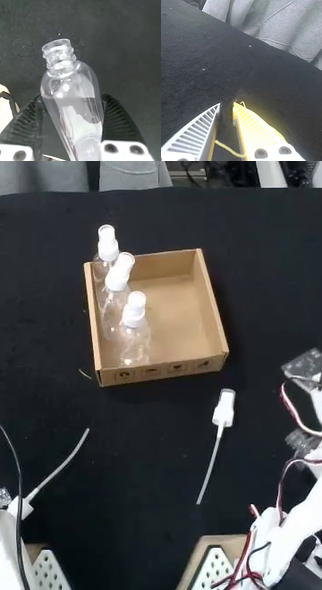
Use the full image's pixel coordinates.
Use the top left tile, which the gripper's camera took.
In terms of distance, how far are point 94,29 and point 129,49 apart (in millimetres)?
44

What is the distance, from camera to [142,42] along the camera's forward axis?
6.45 inches

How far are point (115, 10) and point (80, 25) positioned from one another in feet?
0.12

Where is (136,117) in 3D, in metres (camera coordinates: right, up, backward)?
(0.078, -0.051, -0.218)

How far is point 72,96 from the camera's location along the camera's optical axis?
0.381ft

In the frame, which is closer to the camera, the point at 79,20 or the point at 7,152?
the point at 7,152

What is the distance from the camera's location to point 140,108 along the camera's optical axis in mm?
210

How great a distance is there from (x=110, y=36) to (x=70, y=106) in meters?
0.09

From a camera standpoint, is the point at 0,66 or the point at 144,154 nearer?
the point at 144,154

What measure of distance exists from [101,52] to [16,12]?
0.09m

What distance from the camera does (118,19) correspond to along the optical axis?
0.15 metres

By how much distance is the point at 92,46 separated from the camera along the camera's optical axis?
6.32 inches

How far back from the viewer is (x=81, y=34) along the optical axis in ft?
0.51

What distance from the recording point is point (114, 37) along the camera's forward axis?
0.16 meters

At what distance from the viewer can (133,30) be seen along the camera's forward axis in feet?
0.51

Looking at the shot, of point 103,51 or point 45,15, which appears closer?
point 45,15

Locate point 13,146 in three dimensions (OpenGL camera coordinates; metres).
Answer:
(-0.035, -0.034, -0.077)
